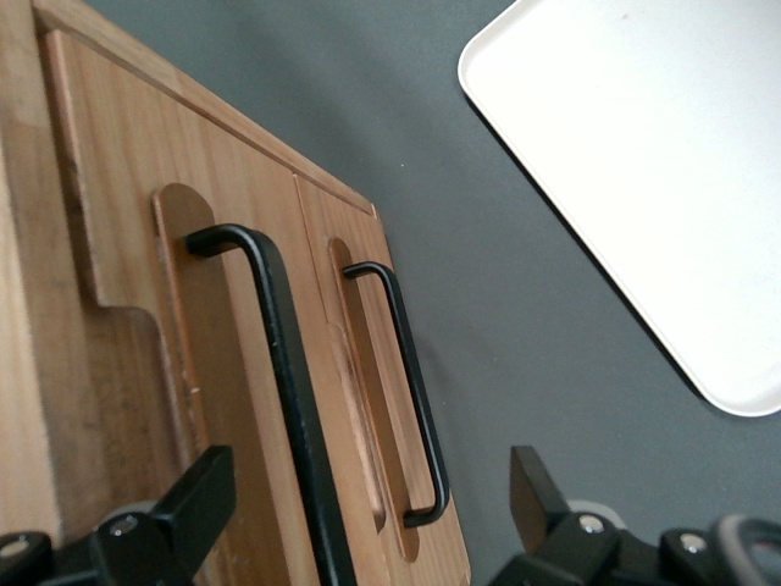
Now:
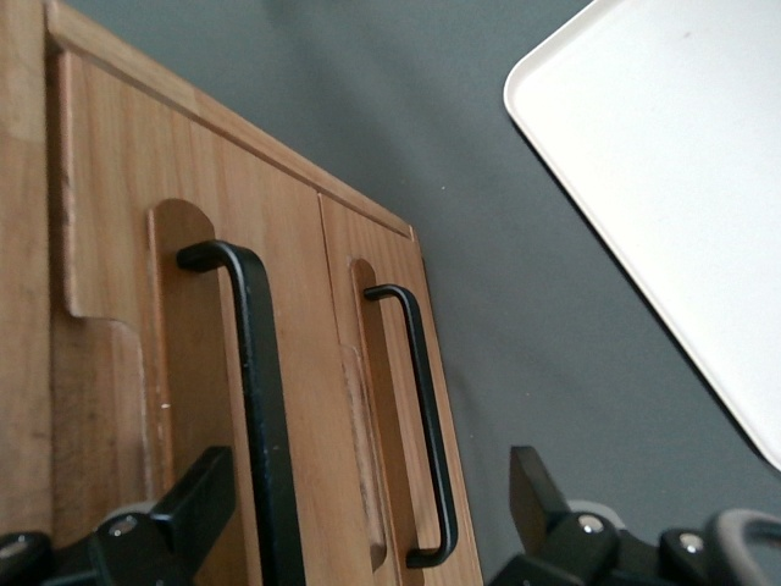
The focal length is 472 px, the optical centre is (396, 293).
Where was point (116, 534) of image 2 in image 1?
on the gripper
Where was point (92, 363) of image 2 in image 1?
[122, 352]
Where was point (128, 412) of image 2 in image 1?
[160, 398]
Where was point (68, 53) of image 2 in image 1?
[57, 30]
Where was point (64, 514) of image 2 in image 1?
[120, 501]
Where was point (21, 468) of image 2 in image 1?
[79, 458]
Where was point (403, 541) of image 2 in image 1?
[398, 504]
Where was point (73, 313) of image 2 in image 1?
[100, 303]
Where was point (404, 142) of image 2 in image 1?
[360, 120]
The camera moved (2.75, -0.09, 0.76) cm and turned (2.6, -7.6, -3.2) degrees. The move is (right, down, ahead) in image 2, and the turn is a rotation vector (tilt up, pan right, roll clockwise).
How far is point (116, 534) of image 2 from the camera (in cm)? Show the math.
Match in image 1: it moves with the camera, so can't triangulate
Depth by eye ≈ 9.4 cm
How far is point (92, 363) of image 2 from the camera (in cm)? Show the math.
Match in image 1: (122, 352)
Lens distortion: small
Without the rotation = (122, 352) rotated by (-2.6, 7.6, 3.2) degrees = (196, 357)
Disparity in x = 196 − 92 = 104 px
Pixels from centre = 196 − 396 = -200 px
Depth = (focal length × move right − pixels from centre × move ahead) / disparity = (472 × 2.75 − (-200) × 0.76) / 104 = (1298 − (-152)) / 104 = 1450 / 104 = 13.9 cm
